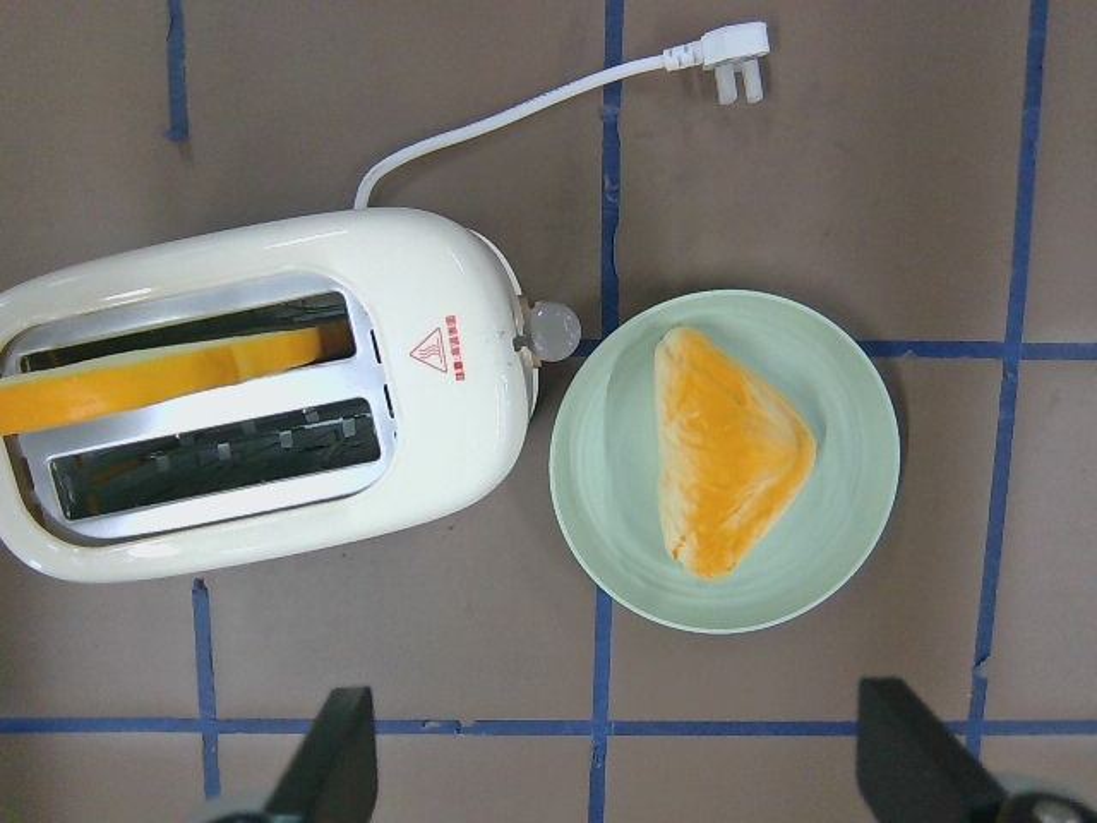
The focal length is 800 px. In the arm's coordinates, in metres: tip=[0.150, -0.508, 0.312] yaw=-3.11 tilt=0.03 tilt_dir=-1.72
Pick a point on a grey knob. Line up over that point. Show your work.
Grey knob: pixel (551, 326)
Where the gripper would land: (571, 470)
Offset right in the image ≈ -0.010 m
Offset up in the image ≈ 0.079 m
Image right, in the arm's axes = (cos(yaw), sin(yaw)) = (cos(-3.11), sin(-3.11)) = (-1.000, -0.032)
Image up, in the arm's axes = (-sin(yaw), cos(yaw)) = (0.032, -1.000)
Move = offset right × image right + offset up × image up = -0.010 × (-1.000, -0.032) + 0.079 × (0.032, -1.000) = (0.013, -0.079) m
Goal = tip + move = (0.150, -0.508) + (0.013, -0.079) = (0.163, -0.587) m
Length of the move = √(0.013² + (-0.079)²) = 0.080 m
Lined up before moving (within 0.02 m)? 0.080 ≥ 0.02, so no
